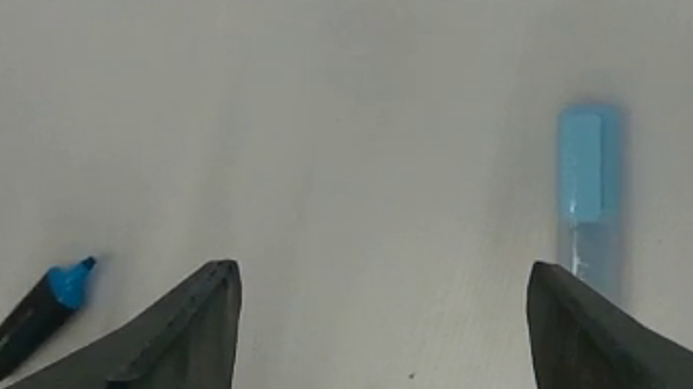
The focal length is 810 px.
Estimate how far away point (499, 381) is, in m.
0.327
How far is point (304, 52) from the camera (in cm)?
38.2
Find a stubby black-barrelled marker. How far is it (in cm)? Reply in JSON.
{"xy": [58, 297], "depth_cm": 41.5}
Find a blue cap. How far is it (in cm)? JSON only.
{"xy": [591, 130], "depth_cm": 30.5}
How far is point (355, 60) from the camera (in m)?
0.370
